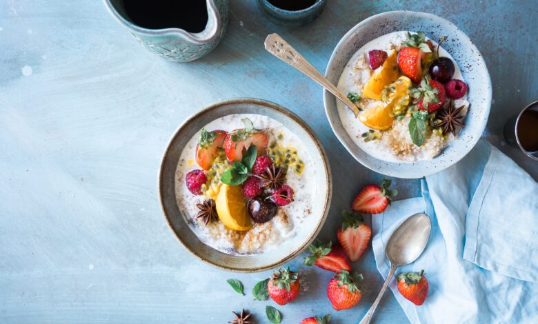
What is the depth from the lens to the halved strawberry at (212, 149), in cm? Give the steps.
Edges: (218, 129), (203, 170)
True span across the line of sight ≈ 4.2 cm
Apparent span = sqrt((218 - 203)^2 + (170 - 129)^2) = 44 px
Focal length ≈ 660 px
Depth = focal length * true span / apparent span = 660 * 4.2 / 44 = 63.0 cm
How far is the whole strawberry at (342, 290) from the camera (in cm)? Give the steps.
Edges: (344, 270), (344, 310)
True span across the line of sight ≈ 4.1 cm
Apparent span = 310 - 270 = 40 px
Depth = focal length * true span / apparent span = 660 * 4.1 / 40 = 67.6 cm
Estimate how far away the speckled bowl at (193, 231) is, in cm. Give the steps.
Edges: (157, 185), (332, 185)
True span across the line of sight ≈ 16.9 cm
Apparent span = 332 - 157 = 175 px
Depth = focal length * true span / apparent span = 660 * 16.9 / 175 = 63.7 cm
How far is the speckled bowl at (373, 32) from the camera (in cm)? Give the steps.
Edges: (323, 94), (492, 94)
True span across the line of sight ≈ 16.4 cm
Apparent span = 492 - 323 = 169 px
Depth = focal length * true span / apparent span = 660 * 16.4 / 169 = 64.0 cm
